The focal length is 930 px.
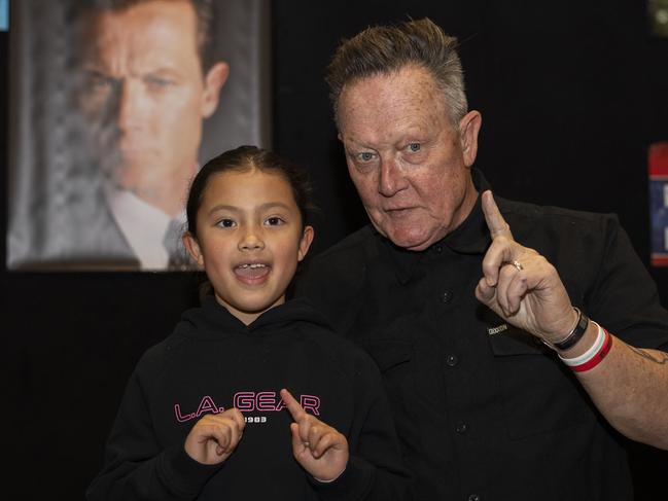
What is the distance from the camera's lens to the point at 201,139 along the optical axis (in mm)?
3191

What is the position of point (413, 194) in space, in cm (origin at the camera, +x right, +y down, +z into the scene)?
(18, -13, 216)

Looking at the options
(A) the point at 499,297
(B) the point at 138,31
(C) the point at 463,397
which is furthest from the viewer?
(B) the point at 138,31

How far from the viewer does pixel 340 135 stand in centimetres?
228

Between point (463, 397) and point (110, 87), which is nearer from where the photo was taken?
point (463, 397)

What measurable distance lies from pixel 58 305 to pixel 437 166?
5.15ft

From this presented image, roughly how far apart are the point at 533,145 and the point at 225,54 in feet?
3.74

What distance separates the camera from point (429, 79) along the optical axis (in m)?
2.18

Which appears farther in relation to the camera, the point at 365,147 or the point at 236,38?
the point at 236,38

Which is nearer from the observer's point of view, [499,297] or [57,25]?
[499,297]

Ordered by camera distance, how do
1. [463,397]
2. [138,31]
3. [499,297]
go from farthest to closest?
[138,31]
[463,397]
[499,297]

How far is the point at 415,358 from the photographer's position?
7.22 feet

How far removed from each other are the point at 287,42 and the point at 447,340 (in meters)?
1.45

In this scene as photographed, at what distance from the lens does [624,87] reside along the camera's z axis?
337 cm

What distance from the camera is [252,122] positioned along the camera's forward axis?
126 inches

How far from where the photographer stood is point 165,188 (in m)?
3.17

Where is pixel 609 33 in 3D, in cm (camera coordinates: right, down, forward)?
(100, -79, 336)

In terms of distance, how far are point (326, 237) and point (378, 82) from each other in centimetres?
110

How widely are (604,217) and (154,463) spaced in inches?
48.4

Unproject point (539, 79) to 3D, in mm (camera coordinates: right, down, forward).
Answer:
(743, -616, 3350)

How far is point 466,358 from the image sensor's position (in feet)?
7.13

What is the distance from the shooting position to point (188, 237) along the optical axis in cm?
222

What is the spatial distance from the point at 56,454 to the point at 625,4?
8.37ft
